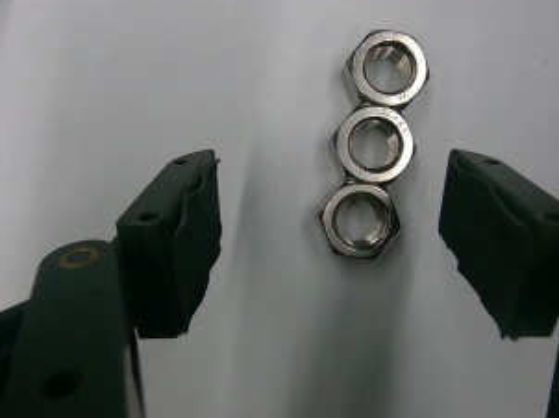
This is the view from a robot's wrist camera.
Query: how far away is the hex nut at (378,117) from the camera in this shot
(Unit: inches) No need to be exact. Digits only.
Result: 4
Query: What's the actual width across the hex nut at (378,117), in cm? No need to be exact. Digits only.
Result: 2
